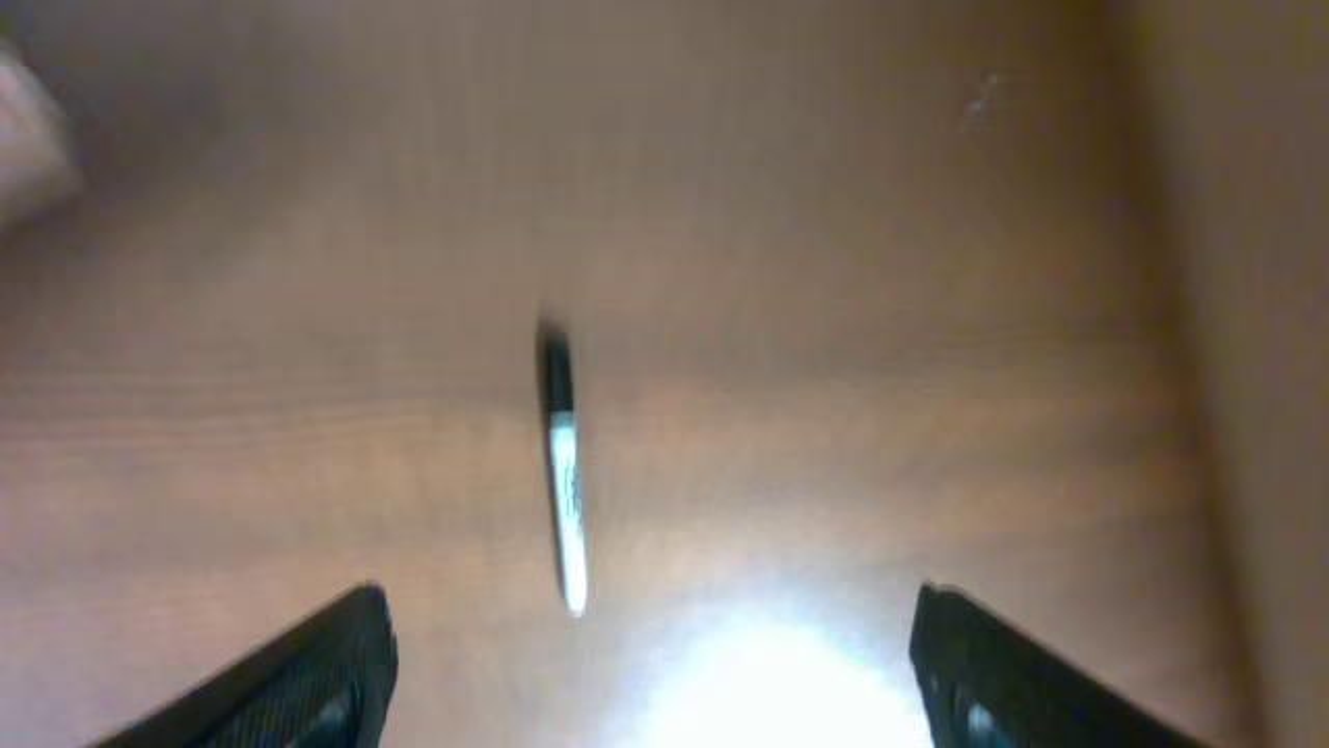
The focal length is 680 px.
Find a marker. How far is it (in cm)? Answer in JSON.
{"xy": [561, 416], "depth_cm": 33.1}
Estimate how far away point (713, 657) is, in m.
0.339
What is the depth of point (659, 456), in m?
0.347
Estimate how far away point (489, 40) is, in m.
0.356
